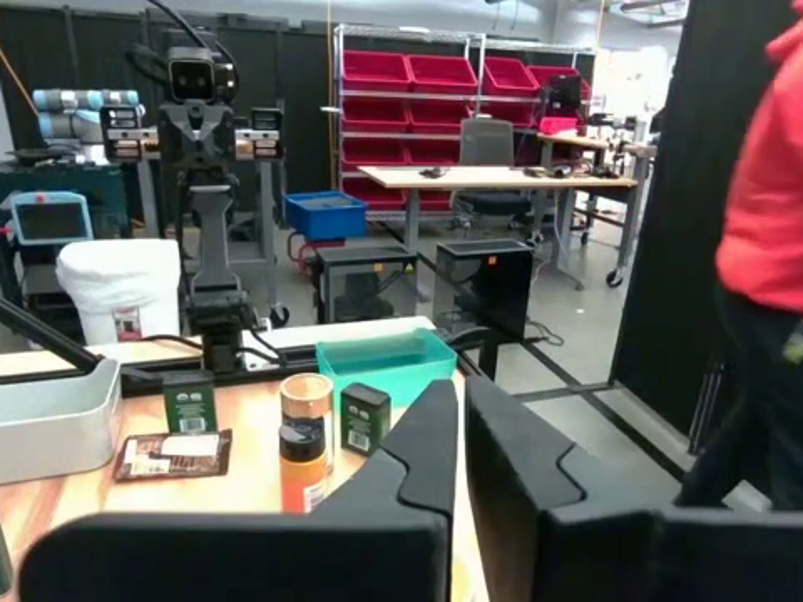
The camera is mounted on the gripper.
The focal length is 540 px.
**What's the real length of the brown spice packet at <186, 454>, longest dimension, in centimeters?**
12.3 cm

